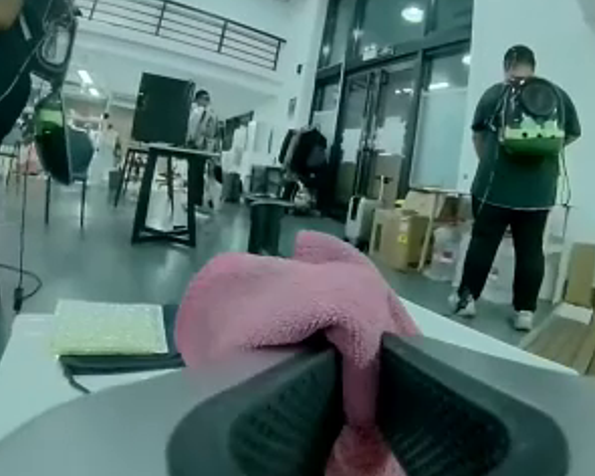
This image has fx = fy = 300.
farther one between point (464, 51) and the cloth located at (287, 303)	point (464, 51)
farther from lens, point (372, 192) or point (331, 87)	point (331, 87)
camera depth of point (450, 184) (meters)	3.15
camera-to-point (105, 13) distance (meters)	3.98
point (460, 303) camera depth (meters)	1.66
range to point (146, 343) (meters)	0.34
Euclidean point (464, 51)–the cloth located at (287, 303) (meters)	4.05
